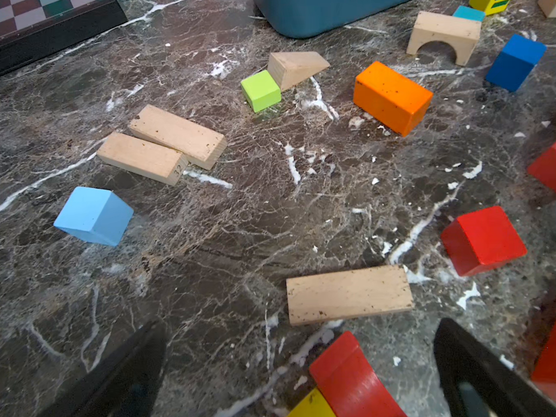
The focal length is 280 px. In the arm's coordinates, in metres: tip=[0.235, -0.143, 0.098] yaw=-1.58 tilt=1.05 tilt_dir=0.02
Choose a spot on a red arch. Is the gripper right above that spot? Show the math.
Red arch: at (349, 382)
Spot straight below the gripper: (306, 349)
Gap right in the picture ≈ 0.023 m
Gap up in the picture ≈ -0.016 m
Picture right, in the arm's axes = (cos(yaw), sin(yaw)) = (cos(-1.58), sin(-1.58)) = (-0.009, -1.000)
Picture up, in the arm's axes = (-sin(yaw), cos(yaw)) = (1.000, -0.009)
Move = gap right · picture right + gap up · picture up = 0.023 · (-0.009, -1.000) + (-0.016) · (1.000, -0.009) = (-0.016, -0.023) m
New position = tip + move = (0.235, -0.143) + (-0.016, -0.023) = (0.219, -0.166) m
Length of the move = √((-0.016)² + (-0.023)²) = 0.028 m
Lined up (within 0.02 m)? 0.028 ≥ 0.02, so no
